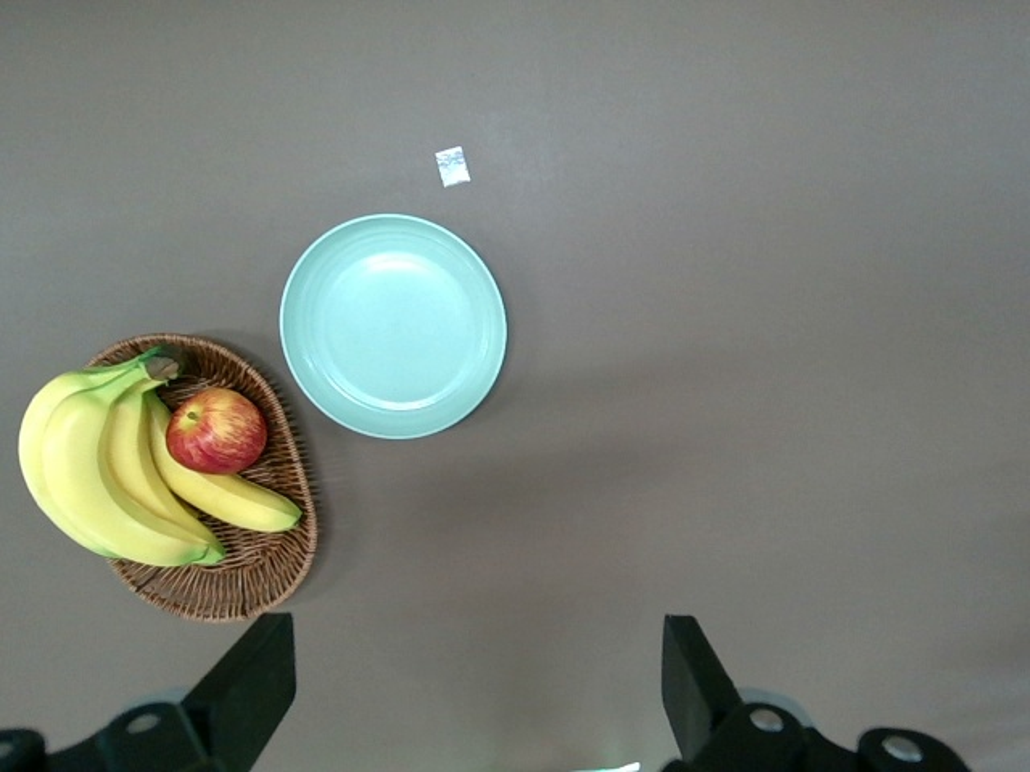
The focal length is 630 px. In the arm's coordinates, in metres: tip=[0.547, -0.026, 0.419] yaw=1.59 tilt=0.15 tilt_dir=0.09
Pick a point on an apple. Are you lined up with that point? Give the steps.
Apple: at (216, 435)
Going straight down, the gripper lands at: (502, 355)
Offset right in the picture ~ -0.237 m
Offset up in the picture ~ -0.050 m
Picture right, in the arm's axes = (cos(yaw), sin(yaw)) = (cos(1.59), sin(1.59)) = (-0.019, 1.000)
Picture up, in the arm's axes = (-sin(yaw), cos(yaw)) = (-1.000, -0.019)
Move = offset right * picture right + offset up * picture up = -0.237 * (-0.019, 1.000) + (-0.050) * (-1.000, -0.019) = (0.055, -0.236) m
Target = tip + move = (0.547, -0.026) + (0.055, -0.236) = (0.602, -0.262) m
Length of the move = sqrt(0.055**2 + (-0.236)**2) = 0.242 m
Lined up (within 0.02 m)? 0.242 >= 0.02, so no
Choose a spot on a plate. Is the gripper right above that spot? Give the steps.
Plate: at (391, 314)
Going straight down, the gripper lands at: (502, 355)
Offset right in the picture ~ -0.100 m
Offset up in the picture ~ 0.037 m
Picture right, in the arm's axes = (cos(yaw), sin(yaw)) = (cos(1.59), sin(1.59)) = (-0.019, 1.000)
Picture up, in the arm's axes = (-sin(yaw), cos(yaw)) = (-1.000, -0.019)
Move = offset right * picture right + offset up * picture up = -0.100 * (-0.019, 1.000) + 0.037 * (-1.000, -0.019) = (-0.035, -0.101) m
Target = tip + move = (0.547, -0.026) + (-0.035, -0.101) = (0.512, -0.127) m
Length of the move = sqrt((-0.035)**2 + (-0.101)**2) = 0.107 m
Lined up (within 0.02 m)? 0.107 >= 0.02, so no
